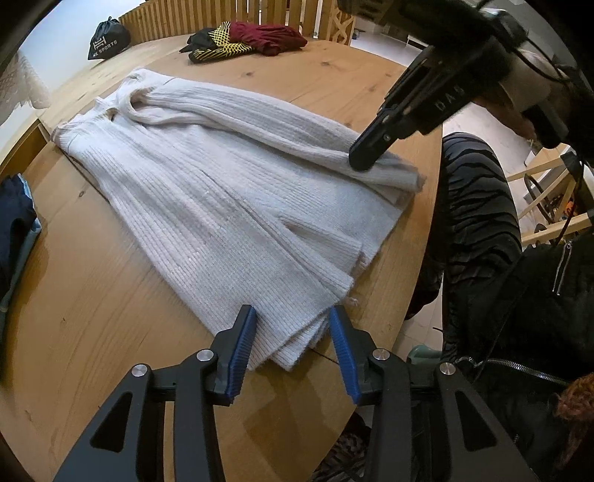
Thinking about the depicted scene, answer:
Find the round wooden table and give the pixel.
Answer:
(93, 297)

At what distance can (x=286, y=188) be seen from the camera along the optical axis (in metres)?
0.17

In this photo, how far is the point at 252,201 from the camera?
150 mm

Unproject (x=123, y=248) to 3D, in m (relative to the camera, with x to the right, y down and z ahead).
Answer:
(-0.135, -0.003, 0.145)

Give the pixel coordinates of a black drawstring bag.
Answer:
[108, 39]

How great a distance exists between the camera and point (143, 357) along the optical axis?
0.12 m

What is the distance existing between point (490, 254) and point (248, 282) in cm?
25.9

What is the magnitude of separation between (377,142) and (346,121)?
0.376 feet

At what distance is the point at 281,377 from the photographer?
119 millimetres

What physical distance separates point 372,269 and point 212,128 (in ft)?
0.64

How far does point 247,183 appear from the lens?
0.539 ft

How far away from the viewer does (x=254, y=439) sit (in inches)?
4.02

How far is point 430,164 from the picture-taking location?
205 mm

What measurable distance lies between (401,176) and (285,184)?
0.301ft

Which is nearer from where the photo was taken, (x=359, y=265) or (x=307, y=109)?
(x=359, y=265)

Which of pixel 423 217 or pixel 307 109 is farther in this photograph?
pixel 307 109

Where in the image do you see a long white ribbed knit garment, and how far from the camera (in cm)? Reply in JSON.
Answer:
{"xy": [230, 193], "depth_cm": 15.1}

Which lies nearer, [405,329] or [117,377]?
[117,377]

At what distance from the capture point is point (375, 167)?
0.527 feet

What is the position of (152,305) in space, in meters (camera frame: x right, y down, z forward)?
(-0.095, 0.036, 0.129)
